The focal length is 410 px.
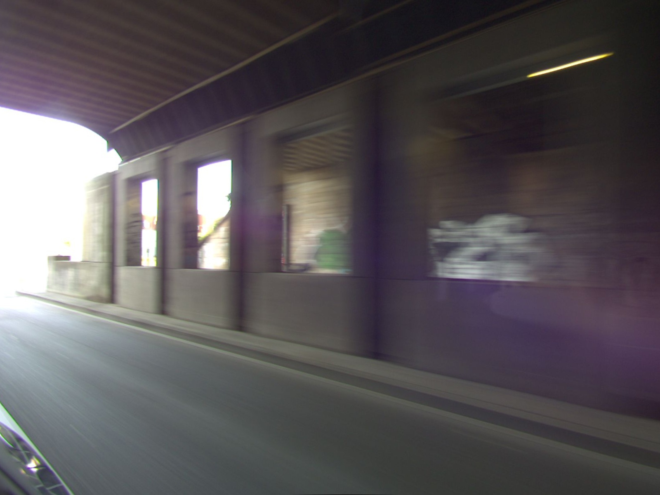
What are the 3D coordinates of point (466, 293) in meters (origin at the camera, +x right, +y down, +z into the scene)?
(1.53, 0.50, 4.55)

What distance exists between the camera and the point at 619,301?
3.55 metres

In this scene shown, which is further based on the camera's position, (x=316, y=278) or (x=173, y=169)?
(x=173, y=169)

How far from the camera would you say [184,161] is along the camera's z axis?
9254 mm

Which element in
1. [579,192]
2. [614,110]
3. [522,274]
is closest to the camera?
[614,110]

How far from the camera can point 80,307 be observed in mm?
11976

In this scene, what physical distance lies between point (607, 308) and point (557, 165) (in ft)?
23.3

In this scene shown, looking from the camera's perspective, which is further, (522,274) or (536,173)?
(536,173)

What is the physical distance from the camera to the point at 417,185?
16.5ft

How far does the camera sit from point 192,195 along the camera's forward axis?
368 inches

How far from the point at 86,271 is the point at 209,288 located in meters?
7.46

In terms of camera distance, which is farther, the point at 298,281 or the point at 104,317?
the point at 104,317

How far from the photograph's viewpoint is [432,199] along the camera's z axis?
4885 millimetres

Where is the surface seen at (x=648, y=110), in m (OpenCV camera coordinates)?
(2.81, -1.17, 3.51)

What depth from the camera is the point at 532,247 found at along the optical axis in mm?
9972

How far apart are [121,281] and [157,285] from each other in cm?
218

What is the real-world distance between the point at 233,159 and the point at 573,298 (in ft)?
20.0

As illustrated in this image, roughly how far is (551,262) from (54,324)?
11.3 m

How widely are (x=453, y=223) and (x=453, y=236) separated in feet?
0.56

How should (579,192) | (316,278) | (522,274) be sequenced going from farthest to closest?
(579,192) > (316,278) > (522,274)

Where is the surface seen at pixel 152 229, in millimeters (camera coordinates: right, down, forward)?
(-4247, -426, 10073)

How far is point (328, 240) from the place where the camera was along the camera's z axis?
37.3 feet

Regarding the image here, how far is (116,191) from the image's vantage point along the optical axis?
39.2ft
